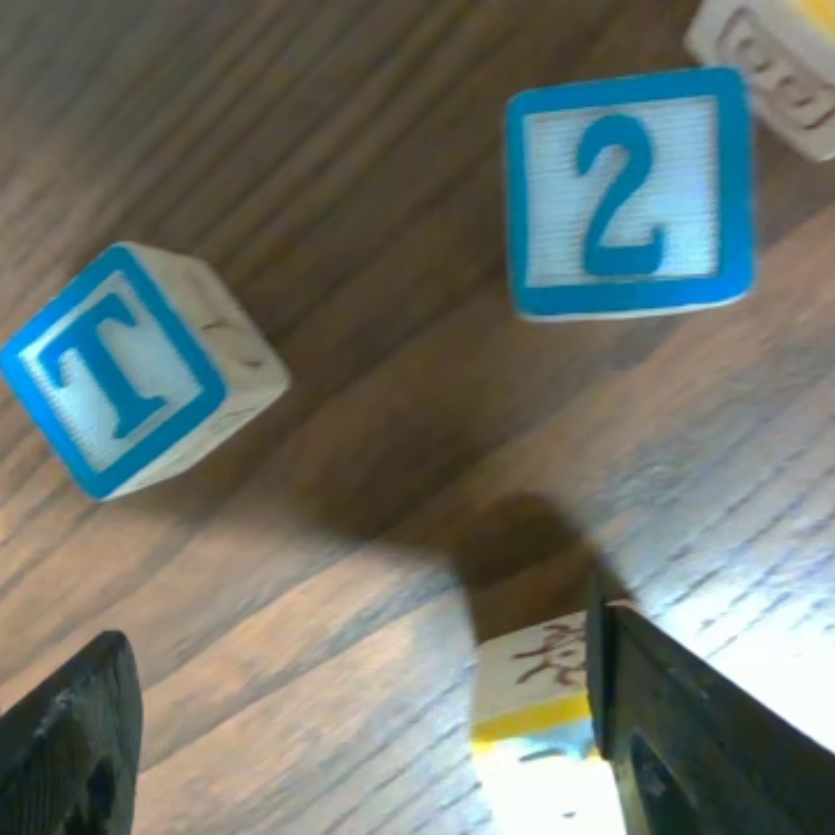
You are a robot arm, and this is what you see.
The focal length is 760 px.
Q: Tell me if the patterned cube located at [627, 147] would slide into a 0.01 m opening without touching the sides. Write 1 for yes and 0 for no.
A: 0
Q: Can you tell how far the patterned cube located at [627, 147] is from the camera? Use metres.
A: About 0.096 m
